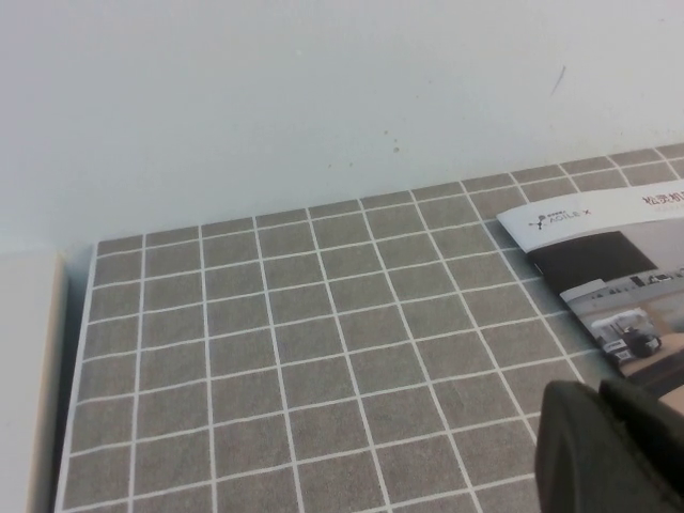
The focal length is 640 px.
From where the picture was taken, the cream-coloured block at (27, 375) is about 487 millimetres away.
Of the two, pixel (37, 252) and pixel (369, 42), the one nearest the camera is pixel (369, 42).
The distance from the camera to pixel (366, 456) is 412 millimetres.
Looking through the camera, pixel (155, 62) is about 500 millimetres away.
Of pixel (487, 79) and pixel (416, 345), the one with the larger depth is pixel (487, 79).
A string stretched from pixel (369, 42) to pixel (401, 60) would measure 33 millimetres.
Looking through the camera, pixel (401, 60) is about 534 millimetres away.
Straight-line distance, the cream-coloured block at (27, 375) to pixel (416, 345): 292 millimetres.
